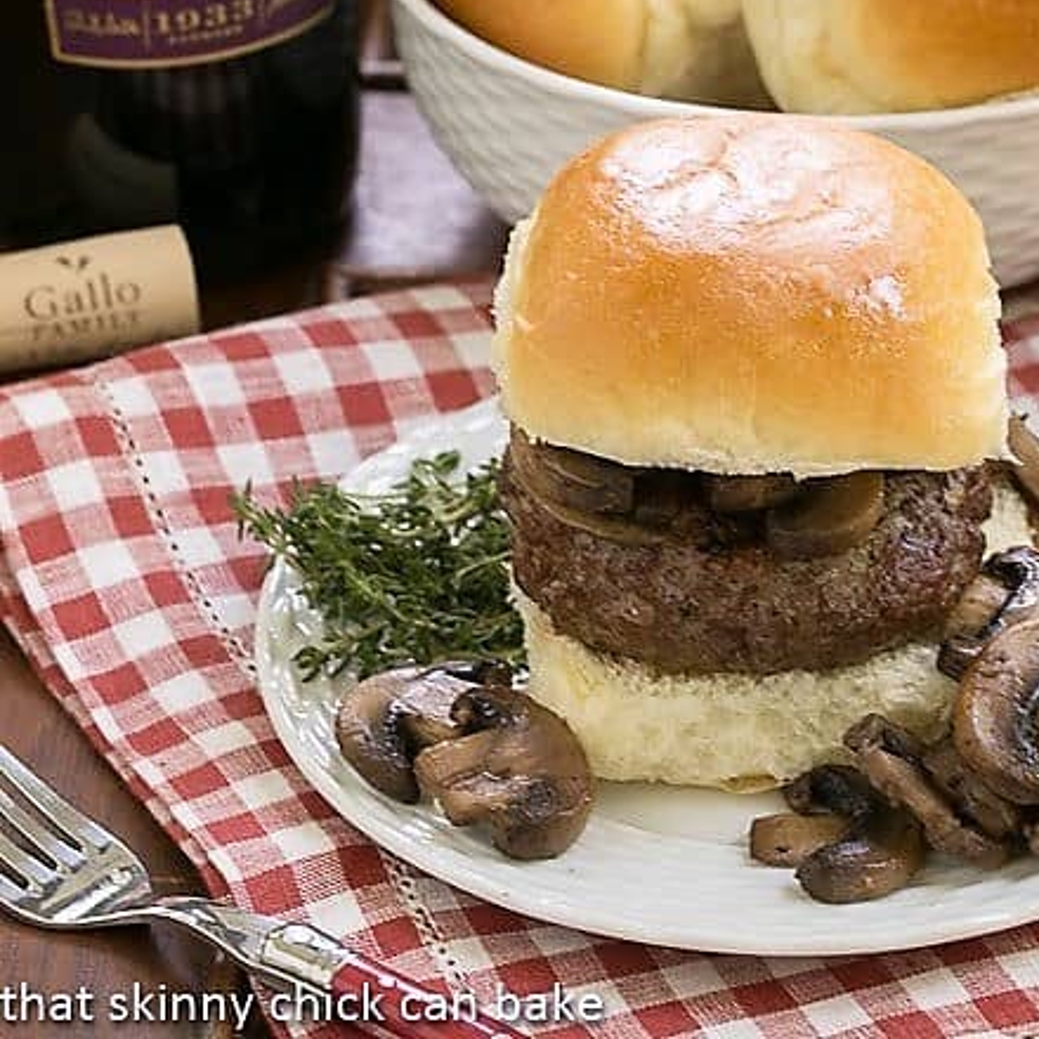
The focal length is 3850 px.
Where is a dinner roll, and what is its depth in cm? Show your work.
Position in the image: (754, 303)
Edges: (504, 284), (995, 327)
Apparent size = √((995 − 504)² + (327 − 284)²) = 493 px
True size ≈ 8.0 cm
Depth = focal length × true size / apparent size = 3850 × 8.0 / 493 = 62.5 cm
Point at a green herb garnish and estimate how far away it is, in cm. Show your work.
Position in the image: (397, 567)
Edges: (242, 530), (508, 584)
Apparent size = √((508 − 242)² + (584 − 530)²) = 271 px
True size ≈ 4.8 cm
Depth = focal length × true size / apparent size = 3850 × 4.8 / 271 = 68.2 cm
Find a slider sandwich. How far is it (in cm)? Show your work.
Position in the image: (747, 440)
Edges: (723, 785), (766, 114)
Apparent size = √((766 − 723)² + (785 − 114)²) = 672 px
True size ≈ 10.9 cm
Depth = focal length × true size / apparent size = 3850 × 10.9 / 672 = 62.4 cm
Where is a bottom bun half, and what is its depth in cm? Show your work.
Position in the image: (733, 704)
Edges: (544, 704), (950, 681)
Apparent size = √((950 − 544)² + (704 − 681)²) = 407 px
True size ≈ 6.7 cm
Depth = focal length × true size / apparent size = 3850 × 6.7 / 407 = 63.4 cm
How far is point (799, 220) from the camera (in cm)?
63.0
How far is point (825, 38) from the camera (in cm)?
73.8
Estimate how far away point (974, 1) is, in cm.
72.7
